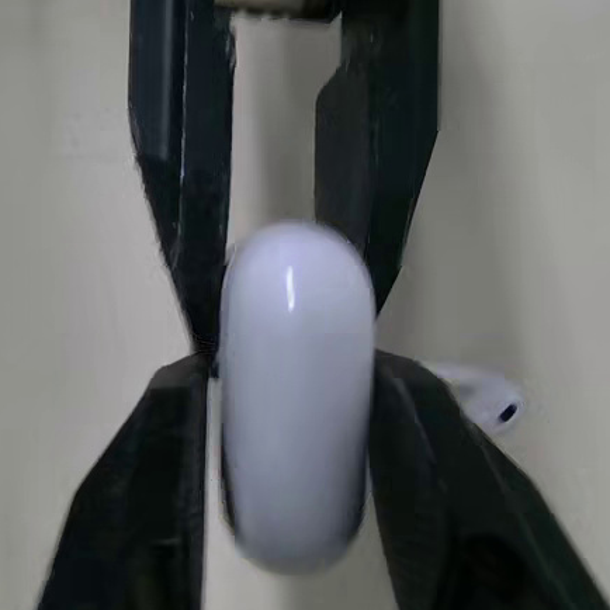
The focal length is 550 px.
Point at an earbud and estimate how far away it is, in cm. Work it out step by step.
Pixel: (298, 304)
Edge pixels: (289, 571), (300, 224)
Size in pixels = √((300 − 289)² + (571 − 224)²) = 347 px
Actual size ≈ 4.9 cm
Depth = focal length × actual size / size in pixels = 550 × 4.9 / 347 = 7.8 cm
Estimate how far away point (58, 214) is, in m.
0.169
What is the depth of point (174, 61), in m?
0.080
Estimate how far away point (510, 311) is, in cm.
15.7
